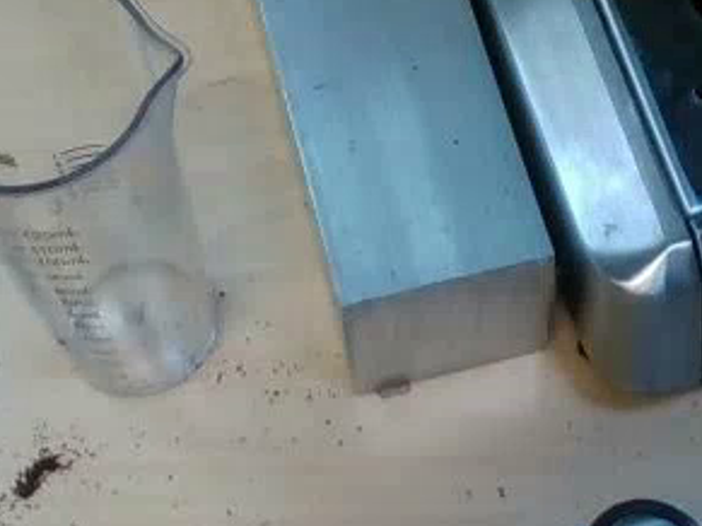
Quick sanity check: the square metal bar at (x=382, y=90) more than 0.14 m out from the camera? yes
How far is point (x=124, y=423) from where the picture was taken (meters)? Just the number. 0.371
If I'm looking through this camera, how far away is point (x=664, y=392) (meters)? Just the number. 0.366
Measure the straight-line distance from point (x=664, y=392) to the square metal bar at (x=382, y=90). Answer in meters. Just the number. 0.103
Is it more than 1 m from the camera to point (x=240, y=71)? no
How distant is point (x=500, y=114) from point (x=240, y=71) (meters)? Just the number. 0.100
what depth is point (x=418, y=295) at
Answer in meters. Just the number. 0.330
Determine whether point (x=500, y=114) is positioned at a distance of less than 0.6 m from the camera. yes
